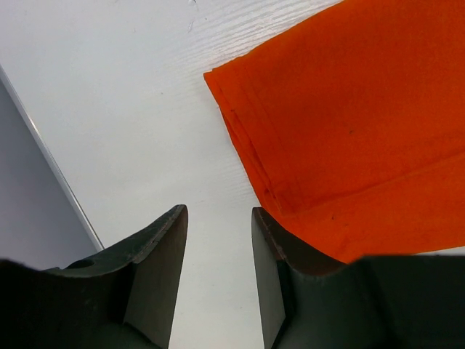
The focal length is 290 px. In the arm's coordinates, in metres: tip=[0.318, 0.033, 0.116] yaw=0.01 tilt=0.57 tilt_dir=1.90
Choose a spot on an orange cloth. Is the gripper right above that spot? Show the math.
Orange cloth: pixel (343, 110)
Going straight down, the gripper lands at: (246, 160)
Error right in the picture: about 0.071 m
Error up in the picture: about 0.043 m
Picture right, in the arm's axes = (cos(yaw), sin(yaw)) = (cos(0.01), sin(0.01)) = (1.000, 0.010)
Picture up, in the arm's axes = (-sin(yaw), cos(yaw)) = (-0.010, 1.000)
Move = error right * picture right + error up * picture up = 0.071 * (1.000, 0.010) + 0.043 * (-0.010, 1.000) = (0.071, 0.044) m
Target = tip + move = (0.318, 0.033) + (0.071, 0.044) = (0.389, 0.077) m
Length of the move = sqrt(0.071^2 + 0.044^2) = 0.084 m
Lined up (within 0.02 m)? 0.084 >= 0.02, so no
